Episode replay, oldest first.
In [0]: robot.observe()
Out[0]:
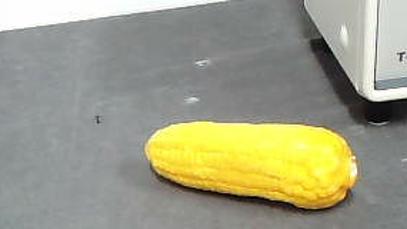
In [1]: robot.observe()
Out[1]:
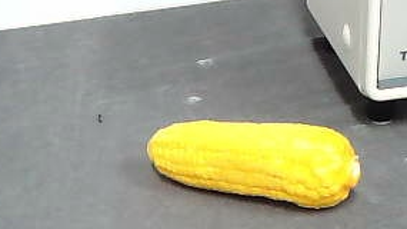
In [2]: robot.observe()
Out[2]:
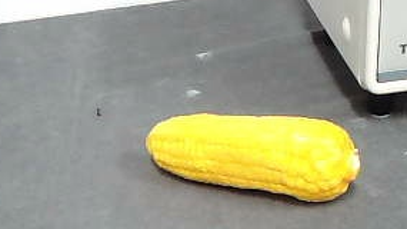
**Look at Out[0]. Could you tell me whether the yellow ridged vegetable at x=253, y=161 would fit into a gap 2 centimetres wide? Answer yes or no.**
No.

